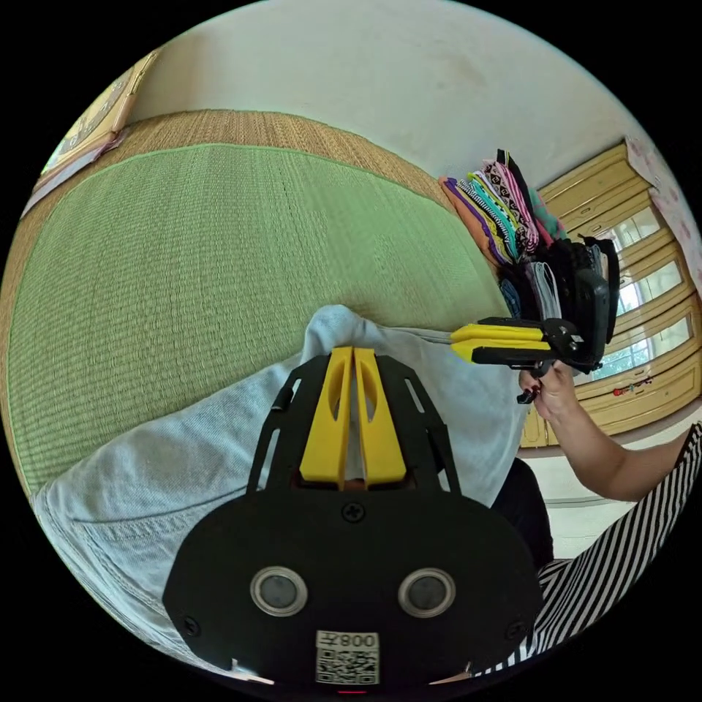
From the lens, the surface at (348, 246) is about 212 millimetres away.
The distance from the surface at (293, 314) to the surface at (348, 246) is 111 millimetres.
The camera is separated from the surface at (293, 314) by 160 millimetres.
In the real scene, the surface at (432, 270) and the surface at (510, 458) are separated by 341 millimetres, point to point.
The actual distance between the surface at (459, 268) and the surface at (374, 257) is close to 237 millimetres.
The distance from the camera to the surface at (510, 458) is 266 millimetres.
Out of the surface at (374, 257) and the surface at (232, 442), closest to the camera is the surface at (232, 442).
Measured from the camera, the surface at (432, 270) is 295 millimetres away.
